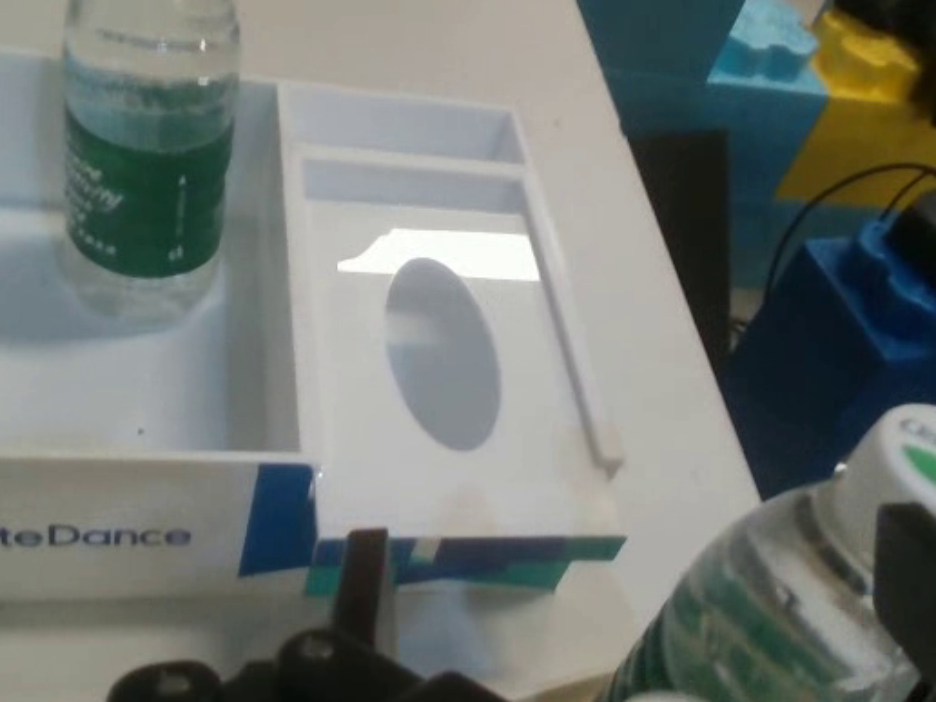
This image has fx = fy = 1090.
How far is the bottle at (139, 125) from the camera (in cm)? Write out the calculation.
True size ≈ 5.7 cm
Endpoints: (65, 125), (232, 126)
Size in pixels = √((232 − 65)² + (126 − 125)²) = 167 px
Depth = focal length × true size / size in pixels = 1090 × 5.7 / 167 = 37.2 cm
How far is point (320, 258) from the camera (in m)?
0.40
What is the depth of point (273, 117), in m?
0.46
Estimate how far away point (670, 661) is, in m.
0.30
